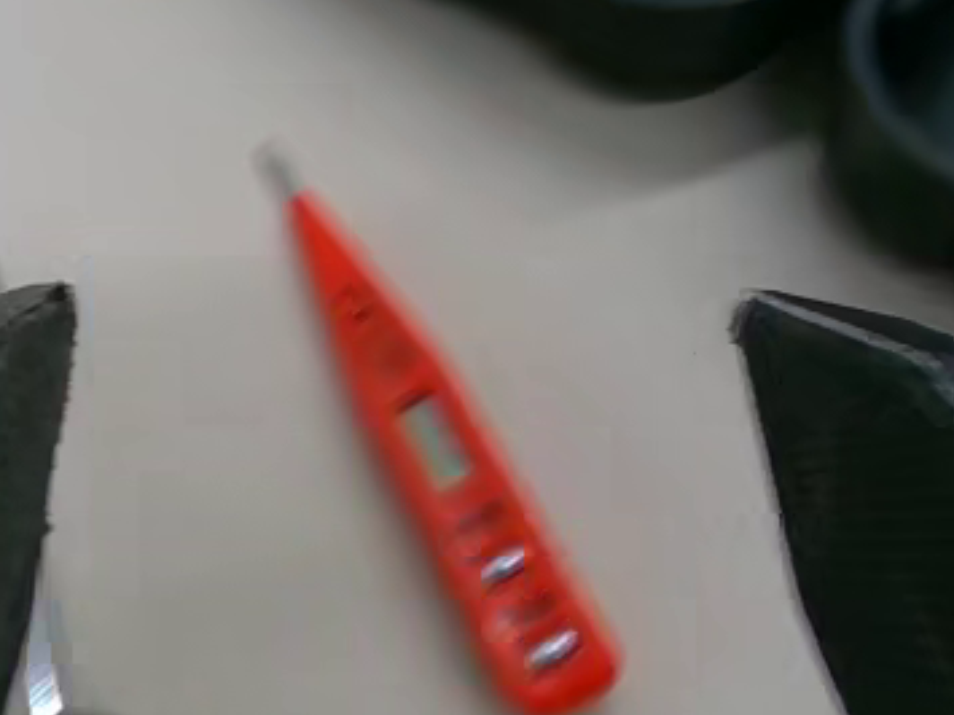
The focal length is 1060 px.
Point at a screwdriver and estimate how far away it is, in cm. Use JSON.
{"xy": [541, 638], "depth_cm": 16.8}
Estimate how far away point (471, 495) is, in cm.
18.4
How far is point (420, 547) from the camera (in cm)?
18.4
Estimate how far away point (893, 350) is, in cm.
7.4
